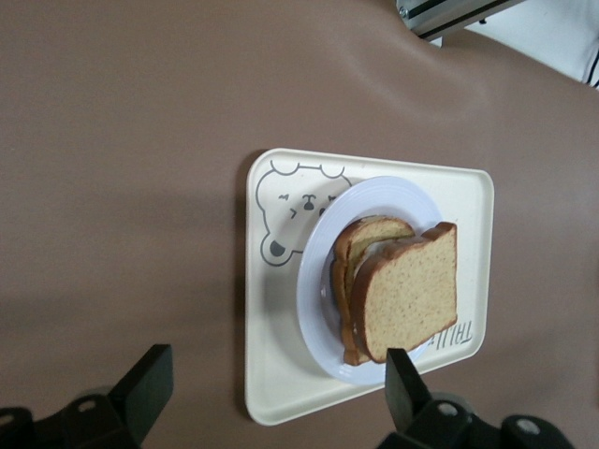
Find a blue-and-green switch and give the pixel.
can't see any blue-and-green switch
I want to know how far point <575, 357> is from the camera. (Unit: inches) A rough figure will do. Say it as you would aloud.
twenty-nine inches
From the tray at <272, 310>, how far is point <273, 282>? (Unit: inches) A rough figure will do. Say it as you would aloud.
one inch
Tell me the distance between point <361, 229> and point <231, 87>. (Unit: inches) A rough figure will do. Say it as you would aloud.
seven inches
